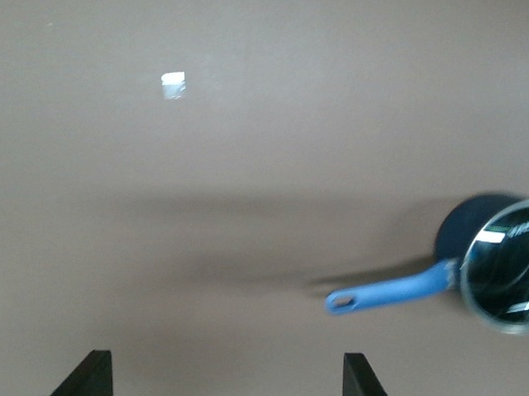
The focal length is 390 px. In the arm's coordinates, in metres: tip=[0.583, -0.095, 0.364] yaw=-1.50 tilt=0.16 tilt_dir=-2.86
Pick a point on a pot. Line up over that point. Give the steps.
Pot: pixel (458, 229)
Going straight down, the gripper lands at: (236, 191)
Offset right in the image ≈ 0.287 m
Offset up in the image ≈ -0.051 m
Image right, in the arm's axes = (cos(yaw), sin(yaw)) = (cos(-1.50), sin(-1.50)) = (0.071, -0.997)
Image up, in the arm's axes = (-sin(yaw), cos(yaw)) = (0.997, 0.071)
Move = offset right × image right + offset up × image up = 0.287 × (0.071, -0.997) + (-0.051) × (0.997, 0.071) = (-0.030, -0.290) m
Target = tip + move = (0.583, -0.095) + (-0.030, -0.290) = (0.553, -0.385) m
Length of the move = √((-0.030)² + (-0.290)²) = 0.292 m
Already lined up (within 0.02 m)? 0.292 ≥ 0.02, so no
